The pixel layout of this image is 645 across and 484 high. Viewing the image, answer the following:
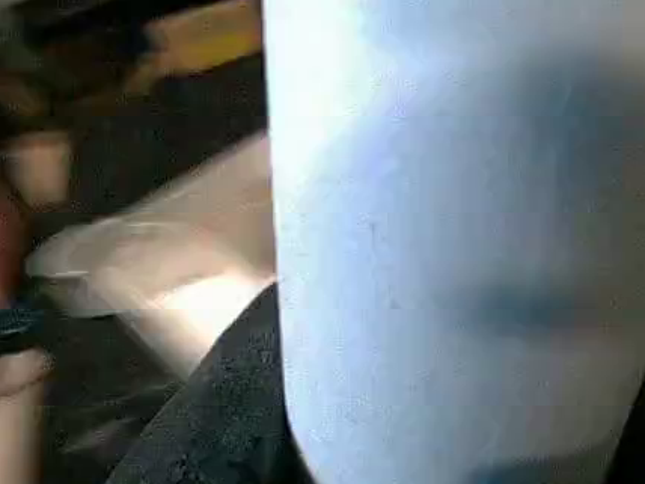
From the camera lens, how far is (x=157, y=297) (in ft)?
1.13

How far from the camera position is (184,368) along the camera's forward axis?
0.961 ft

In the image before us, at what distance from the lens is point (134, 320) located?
337 millimetres

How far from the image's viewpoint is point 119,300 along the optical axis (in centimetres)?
35.6

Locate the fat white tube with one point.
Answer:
[502, 201]
